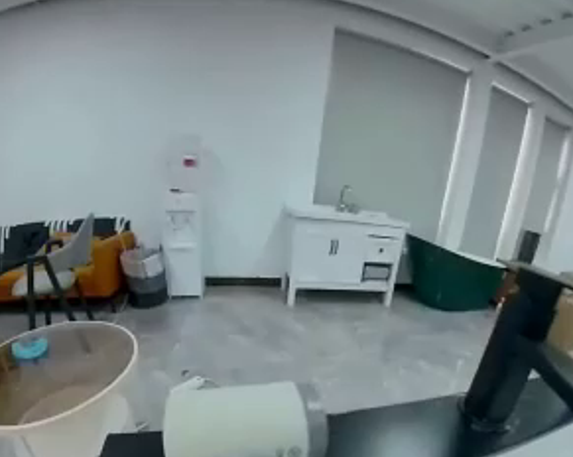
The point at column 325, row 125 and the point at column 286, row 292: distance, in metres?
approximately 1.507 m

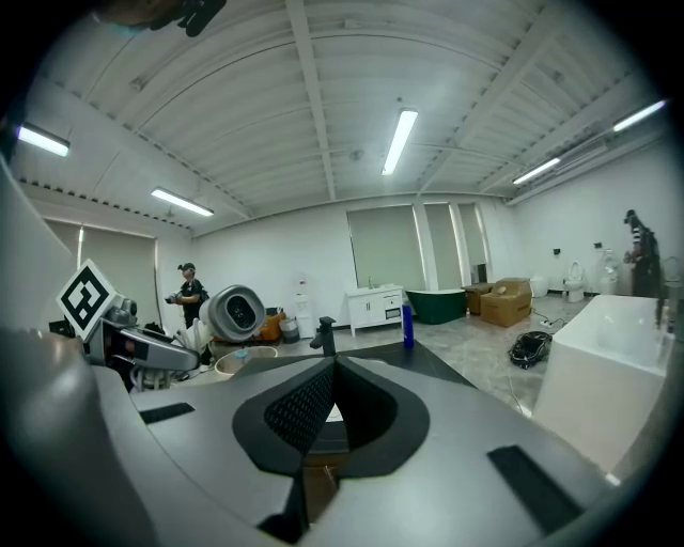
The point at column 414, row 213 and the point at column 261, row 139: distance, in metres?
approximately 3.037 m

